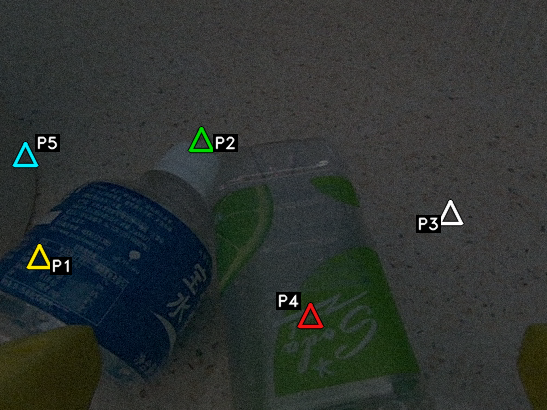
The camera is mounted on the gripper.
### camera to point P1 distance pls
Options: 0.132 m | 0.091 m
0.132 m

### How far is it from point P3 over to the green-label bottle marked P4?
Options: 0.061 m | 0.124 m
0.124 m

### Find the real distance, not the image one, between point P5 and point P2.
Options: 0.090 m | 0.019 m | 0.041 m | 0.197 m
0.090 m

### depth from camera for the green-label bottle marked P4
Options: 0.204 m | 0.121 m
0.121 m

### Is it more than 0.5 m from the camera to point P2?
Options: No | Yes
No

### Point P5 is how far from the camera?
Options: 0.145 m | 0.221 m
0.221 m

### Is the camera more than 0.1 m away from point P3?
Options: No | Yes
Yes

